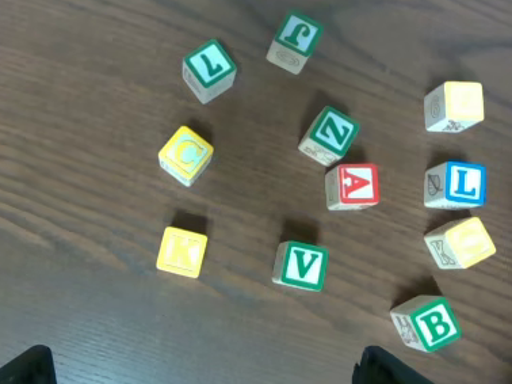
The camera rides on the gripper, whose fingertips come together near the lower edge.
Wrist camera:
Relative to the gripper, how far over to the left or right is the yellow-topped cube at <459, 242> (inches)? Roughly is fine.
Answer:
right 7 in
How far would my fingertips travel in a straight line to get to the yellow-faced cube at <182, 247> (inches)? Roughly is fine.
Answer:
around 8 in
Quick check: fingertips to the yellow-topped cube at <459, 242>, along the approach axis, how far (inches)? Roughly is fine.
Answer:
around 8 in
